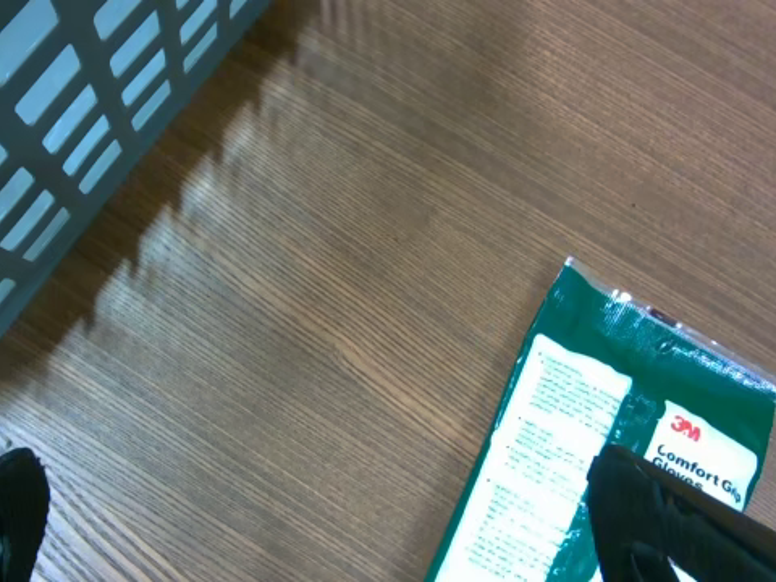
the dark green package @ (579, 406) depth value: 10.3in
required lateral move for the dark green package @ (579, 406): Right
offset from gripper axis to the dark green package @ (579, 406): Right by 5.1in, down by 3.7in
